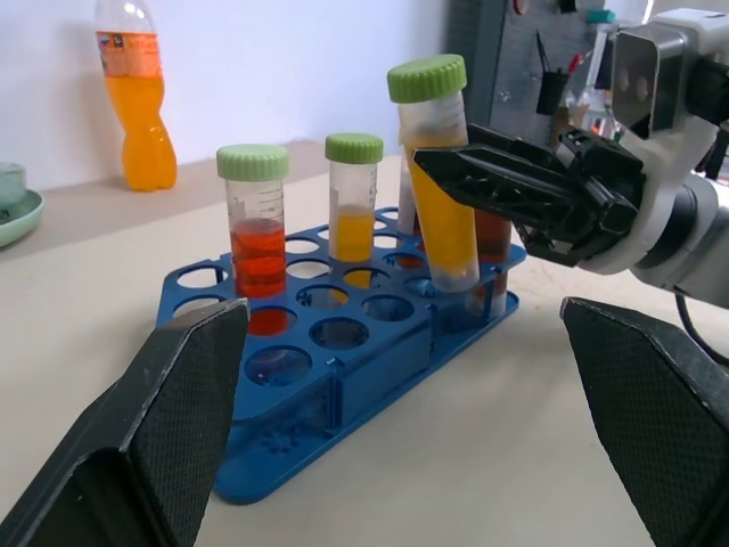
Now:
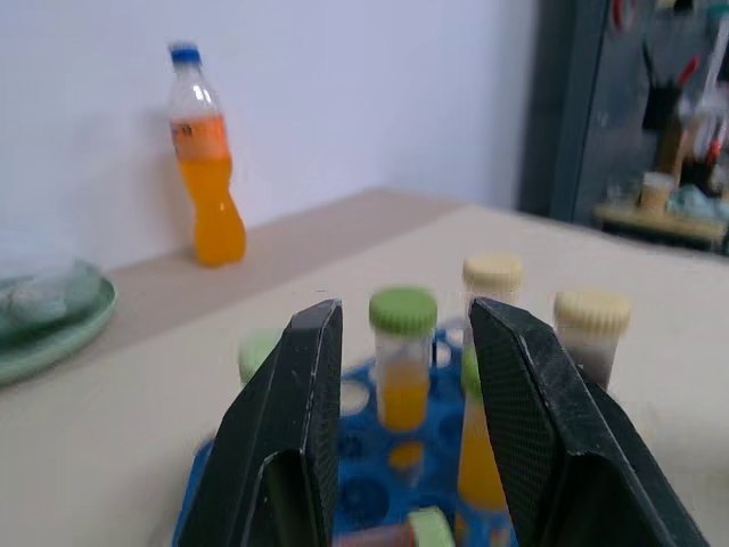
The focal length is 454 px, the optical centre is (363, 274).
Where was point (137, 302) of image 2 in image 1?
[63, 215]
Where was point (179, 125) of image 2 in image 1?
[108, 35]
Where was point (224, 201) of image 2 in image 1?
[155, 124]
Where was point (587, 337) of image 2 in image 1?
hidden
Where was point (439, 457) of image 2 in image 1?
[386, 276]
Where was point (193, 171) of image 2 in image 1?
[122, 87]
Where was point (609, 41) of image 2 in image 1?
[510, 26]
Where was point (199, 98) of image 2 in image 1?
[131, 11]
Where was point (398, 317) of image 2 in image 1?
[353, 143]
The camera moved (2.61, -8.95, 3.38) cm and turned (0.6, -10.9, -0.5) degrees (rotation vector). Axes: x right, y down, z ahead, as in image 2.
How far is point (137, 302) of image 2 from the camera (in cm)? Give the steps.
In image 1: (63, 215)
Lens distortion: small
With the camera's turn undone = (63, 215) rotated by (-0.6, 10.9, 0.5) degrees = (175, 223)
Parallax in y = 223 - 302 = -79 px
Pixels from centre = 223 - 274 = -51 px
Depth = (focal length · move down - pixels from centre · move ahead) / parallax = (454 · (-8.95) - (-51) · 3.38) / (-79) = (-4063.3 - (-172.38)) / (-79) = -3890.92 / (-79) = 49.3 cm
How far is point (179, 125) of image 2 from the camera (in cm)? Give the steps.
In image 1: (108, 35)
Lens distortion: small
With the camera's turn undone = (108, 35) rotated by (-0.6, 10.9, 0.5) degrees = (215, 58)
Parallax in y = 58 - 125 = -67 px
Pixels from centre = 58 - 274 = -216 px
Depth = (focal length · move down - pixels from centre · move ahead) / parallax = (454 · (-8.95) - (-216) · 3.38) / (-67) = (-4063.3 - (-730.08)) / (-67) = -3333.22 / (-67) = 49.7 cm
